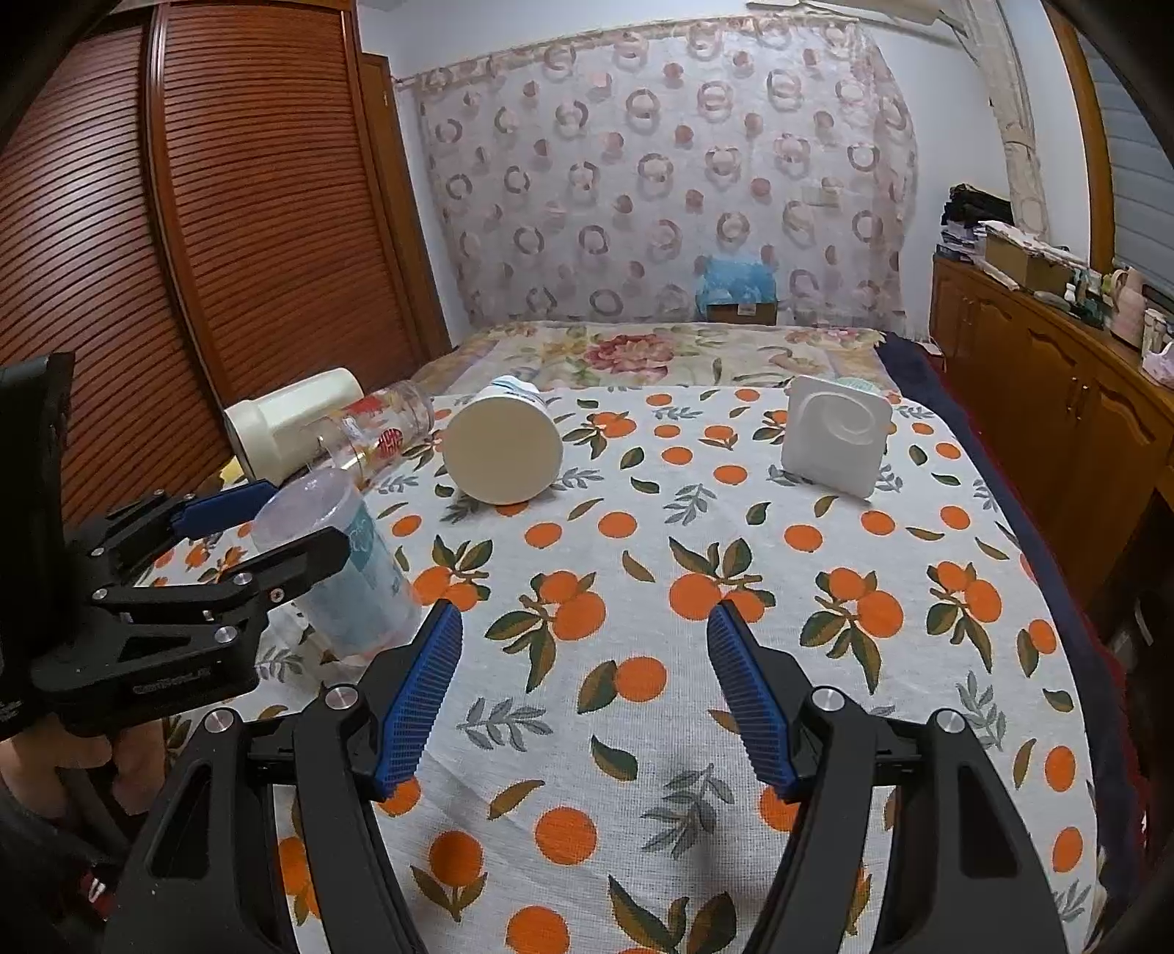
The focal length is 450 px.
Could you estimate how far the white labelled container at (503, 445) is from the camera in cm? 25.9 cm
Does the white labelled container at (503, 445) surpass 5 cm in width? Yes
